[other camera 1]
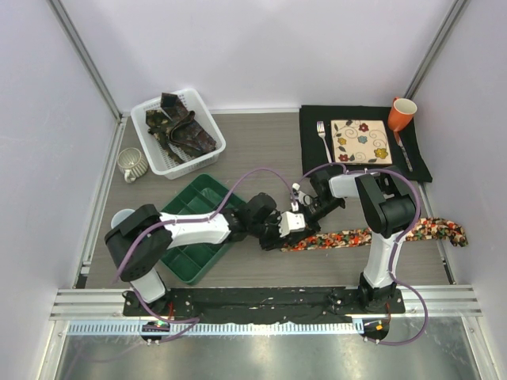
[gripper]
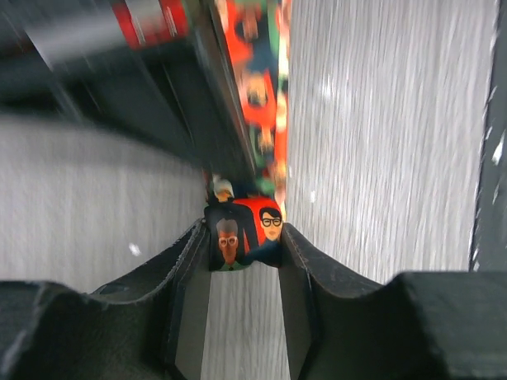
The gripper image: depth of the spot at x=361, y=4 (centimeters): 17.7
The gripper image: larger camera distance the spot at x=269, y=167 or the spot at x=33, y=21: spot at x=269, y=167
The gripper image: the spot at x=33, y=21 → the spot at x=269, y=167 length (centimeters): 10.7
